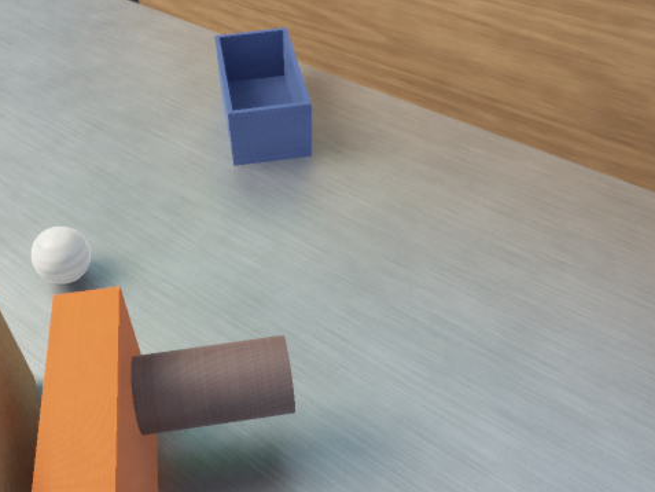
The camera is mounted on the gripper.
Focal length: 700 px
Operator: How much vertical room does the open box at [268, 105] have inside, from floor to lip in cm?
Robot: 3 centimetres.
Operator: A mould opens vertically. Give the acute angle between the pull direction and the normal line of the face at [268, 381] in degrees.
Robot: 43 degrees.
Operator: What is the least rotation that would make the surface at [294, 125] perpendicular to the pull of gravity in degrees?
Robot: 90 degrees.
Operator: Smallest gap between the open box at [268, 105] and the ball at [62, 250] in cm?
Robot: 11 centimetres.
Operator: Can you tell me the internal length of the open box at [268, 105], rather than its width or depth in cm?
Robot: 9 centimetres.
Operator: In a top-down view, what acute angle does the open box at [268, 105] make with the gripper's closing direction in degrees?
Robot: 84 degrees.
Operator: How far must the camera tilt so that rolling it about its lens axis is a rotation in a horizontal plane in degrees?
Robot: 47 degrees.
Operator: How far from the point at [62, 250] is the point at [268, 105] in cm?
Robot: 20 centimetres.
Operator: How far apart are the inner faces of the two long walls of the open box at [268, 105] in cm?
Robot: 4 centimetres.
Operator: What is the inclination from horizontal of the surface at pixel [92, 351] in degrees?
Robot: 0 degrees.
